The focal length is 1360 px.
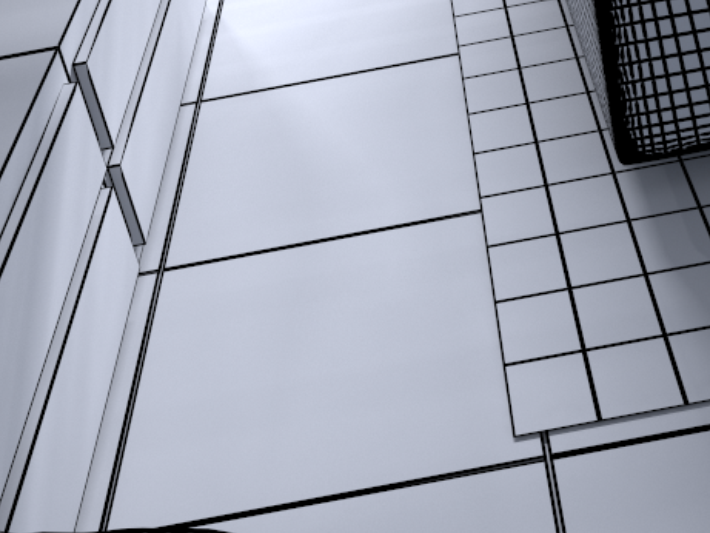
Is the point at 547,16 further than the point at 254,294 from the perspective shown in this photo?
Yes

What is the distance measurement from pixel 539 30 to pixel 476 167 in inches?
20.9

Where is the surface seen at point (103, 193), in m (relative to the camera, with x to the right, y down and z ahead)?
(-0.41, -0.12, 2.27)

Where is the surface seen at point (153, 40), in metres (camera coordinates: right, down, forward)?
(-0.40, -0.45, 2.72)

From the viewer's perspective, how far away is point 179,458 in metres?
2.03

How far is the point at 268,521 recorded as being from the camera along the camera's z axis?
1892mm

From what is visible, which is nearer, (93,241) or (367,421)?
(367,421)

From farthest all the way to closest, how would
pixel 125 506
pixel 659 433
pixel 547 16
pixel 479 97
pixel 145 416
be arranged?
pixel 547 16 → pixel 479 97 → pixel 145 416 → pixel 125 506 → pixel 659 433

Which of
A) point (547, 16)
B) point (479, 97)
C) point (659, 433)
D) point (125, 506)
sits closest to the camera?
point (659, 433)

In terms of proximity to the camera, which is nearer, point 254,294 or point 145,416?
point 145,416

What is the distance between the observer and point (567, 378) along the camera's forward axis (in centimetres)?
197

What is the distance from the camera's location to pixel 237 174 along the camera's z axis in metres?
2.63

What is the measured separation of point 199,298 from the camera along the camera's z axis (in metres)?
2.34

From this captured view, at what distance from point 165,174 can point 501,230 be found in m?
0.74

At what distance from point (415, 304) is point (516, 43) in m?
0.85

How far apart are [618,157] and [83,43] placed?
910mm

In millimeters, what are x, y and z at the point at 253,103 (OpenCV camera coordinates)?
(-214, -338, 2857)

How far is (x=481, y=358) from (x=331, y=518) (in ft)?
1.11

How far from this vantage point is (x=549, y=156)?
8.02 feet

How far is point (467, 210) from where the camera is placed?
7.77 feet

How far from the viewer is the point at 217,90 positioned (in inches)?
116

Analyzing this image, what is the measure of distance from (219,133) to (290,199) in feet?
1.11

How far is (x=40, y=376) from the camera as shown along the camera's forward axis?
1.85 metres
